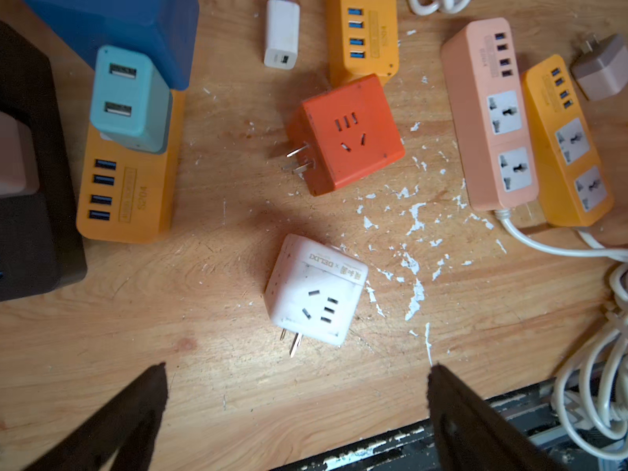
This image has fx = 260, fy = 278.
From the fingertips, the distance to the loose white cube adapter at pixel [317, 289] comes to 8.4 cm.
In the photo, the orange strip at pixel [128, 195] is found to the left of the gripper.
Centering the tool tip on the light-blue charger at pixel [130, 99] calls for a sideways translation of 8.3 cm left.
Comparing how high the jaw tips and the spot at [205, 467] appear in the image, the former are higher.
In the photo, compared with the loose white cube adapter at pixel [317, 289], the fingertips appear lower.
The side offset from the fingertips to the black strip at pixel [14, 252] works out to 17.3 cm left.
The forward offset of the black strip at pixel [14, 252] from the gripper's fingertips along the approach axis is 7.8 cm.
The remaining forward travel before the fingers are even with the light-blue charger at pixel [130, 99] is 8.5 cm.
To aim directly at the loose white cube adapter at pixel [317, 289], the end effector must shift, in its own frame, down.
